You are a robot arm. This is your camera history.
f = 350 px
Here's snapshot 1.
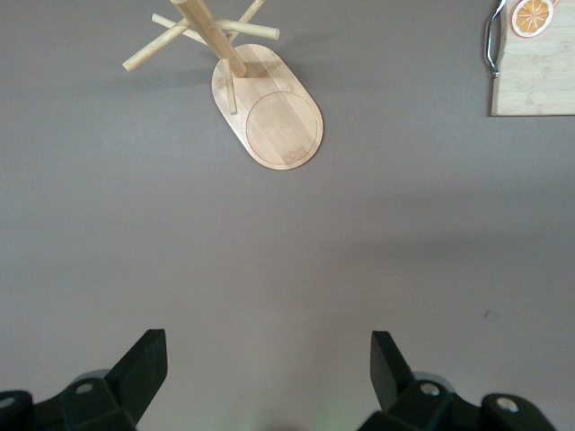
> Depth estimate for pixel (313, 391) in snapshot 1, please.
67.4 cm
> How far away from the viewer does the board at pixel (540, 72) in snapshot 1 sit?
54.4 cm
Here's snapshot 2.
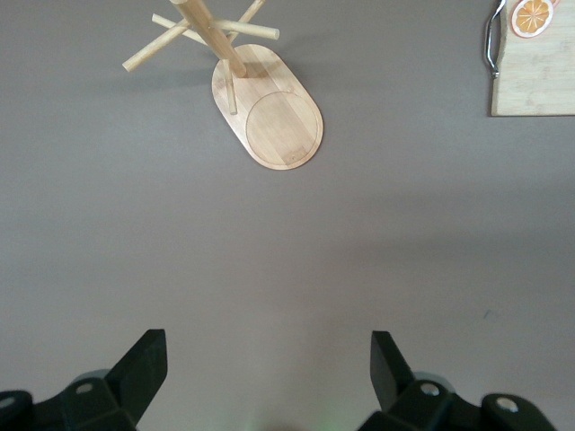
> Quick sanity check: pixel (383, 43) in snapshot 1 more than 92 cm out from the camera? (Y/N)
N
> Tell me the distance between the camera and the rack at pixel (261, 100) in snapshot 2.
57.4 cm
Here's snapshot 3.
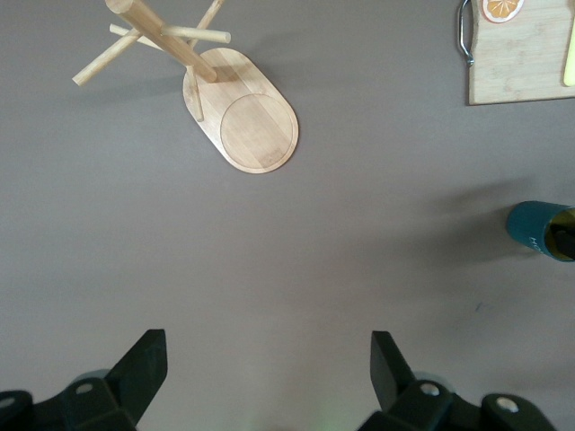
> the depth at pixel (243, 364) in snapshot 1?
66.9 cm
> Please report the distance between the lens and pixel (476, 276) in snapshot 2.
62.1 cm
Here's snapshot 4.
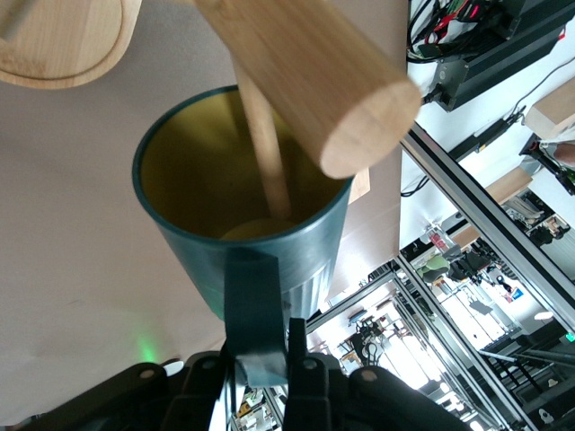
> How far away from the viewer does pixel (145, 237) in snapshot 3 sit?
62.0 cm
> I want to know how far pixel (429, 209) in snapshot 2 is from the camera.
60.4 cm
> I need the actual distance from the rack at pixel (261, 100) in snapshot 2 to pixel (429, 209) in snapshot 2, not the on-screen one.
34.1 cm
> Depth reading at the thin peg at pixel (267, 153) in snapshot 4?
13.5 cm
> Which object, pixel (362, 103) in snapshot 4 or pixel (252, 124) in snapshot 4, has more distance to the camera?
Pixel (252, 124) in snapshot 4
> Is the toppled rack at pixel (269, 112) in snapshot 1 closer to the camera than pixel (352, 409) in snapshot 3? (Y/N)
Y
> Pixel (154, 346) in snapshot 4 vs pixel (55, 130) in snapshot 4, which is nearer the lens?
Pixel (55, 130) in snapshot 4
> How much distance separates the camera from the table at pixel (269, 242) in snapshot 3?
61.3 cm
